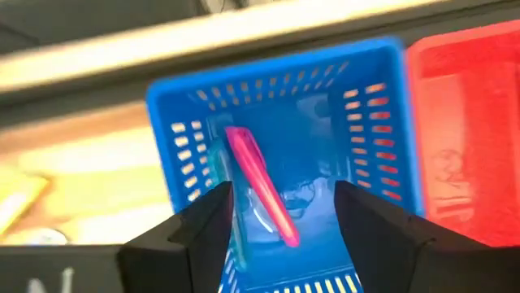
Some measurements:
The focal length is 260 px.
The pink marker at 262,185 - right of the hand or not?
Nope

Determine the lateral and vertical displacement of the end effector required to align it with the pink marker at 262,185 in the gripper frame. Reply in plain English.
You'd move 0.010 m to the left and 0.023 m down.

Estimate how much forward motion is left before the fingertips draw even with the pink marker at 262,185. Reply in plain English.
0.051 m in the pointing direction.

